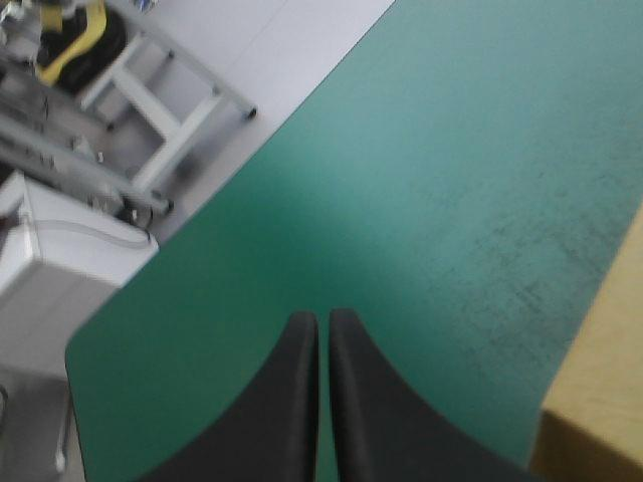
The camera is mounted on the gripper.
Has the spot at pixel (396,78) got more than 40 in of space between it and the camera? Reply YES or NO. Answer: NO
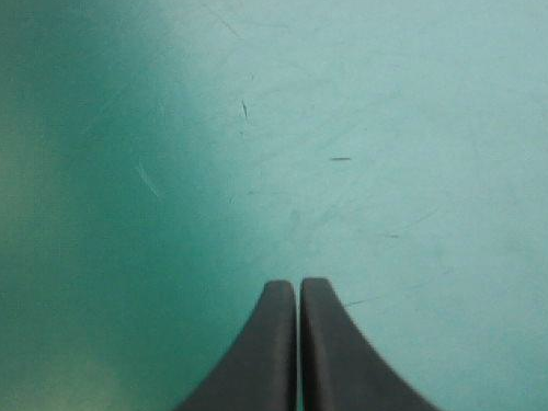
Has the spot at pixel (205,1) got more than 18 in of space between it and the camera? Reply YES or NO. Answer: NO
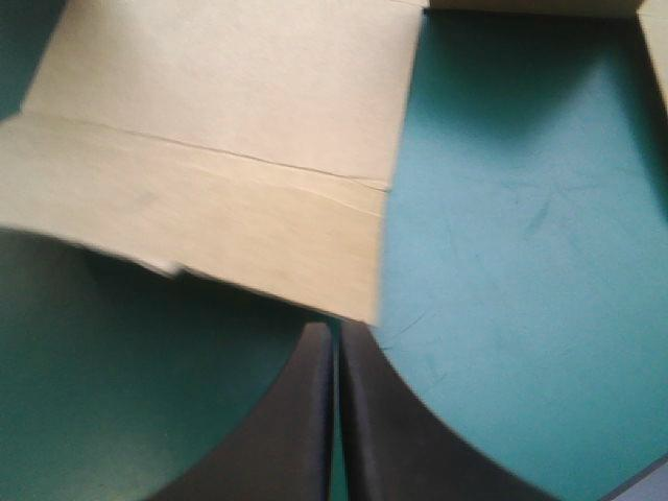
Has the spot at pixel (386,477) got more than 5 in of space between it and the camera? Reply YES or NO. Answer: NO
